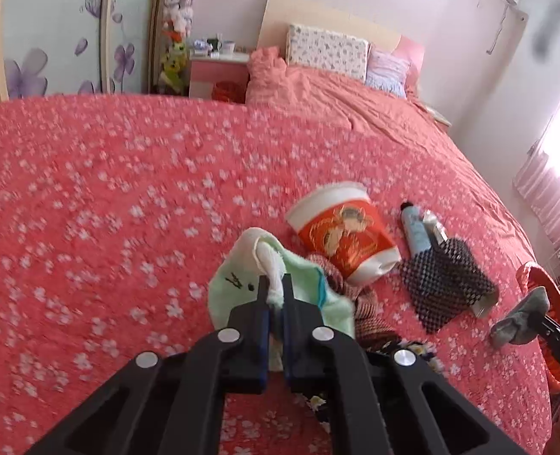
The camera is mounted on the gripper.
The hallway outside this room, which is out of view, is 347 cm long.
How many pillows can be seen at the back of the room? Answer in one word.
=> Two
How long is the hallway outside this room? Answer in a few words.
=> 347 cm long
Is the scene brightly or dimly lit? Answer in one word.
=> Brightly
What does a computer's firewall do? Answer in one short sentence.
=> It filters network traffic to block unwanted connections.
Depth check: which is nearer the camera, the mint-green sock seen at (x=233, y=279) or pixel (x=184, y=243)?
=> The mint-green sock seen at (x=233, y=279), by the look of it.
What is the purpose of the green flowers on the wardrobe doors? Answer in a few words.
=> The flowers are purple, apparently decorative.
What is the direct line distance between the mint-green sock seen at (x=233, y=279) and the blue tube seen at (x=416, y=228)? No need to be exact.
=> Looks like 220 mm.
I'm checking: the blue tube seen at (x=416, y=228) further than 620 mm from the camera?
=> no
